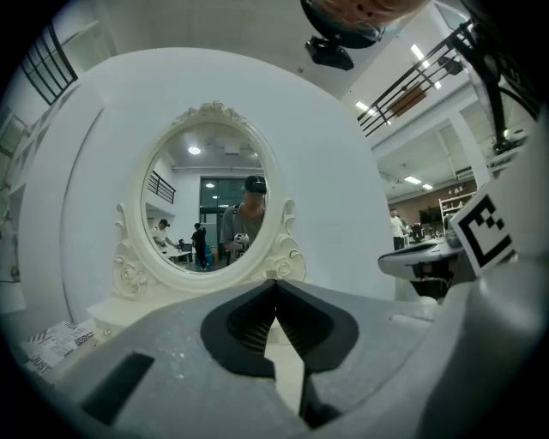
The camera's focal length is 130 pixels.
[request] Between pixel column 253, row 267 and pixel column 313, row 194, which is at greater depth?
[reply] pixel column 313, row 194
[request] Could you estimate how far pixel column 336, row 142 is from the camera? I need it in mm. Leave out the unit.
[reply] 619
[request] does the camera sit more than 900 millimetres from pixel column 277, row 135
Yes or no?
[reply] no
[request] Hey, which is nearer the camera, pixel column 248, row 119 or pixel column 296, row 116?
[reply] pixel column 248, row 119
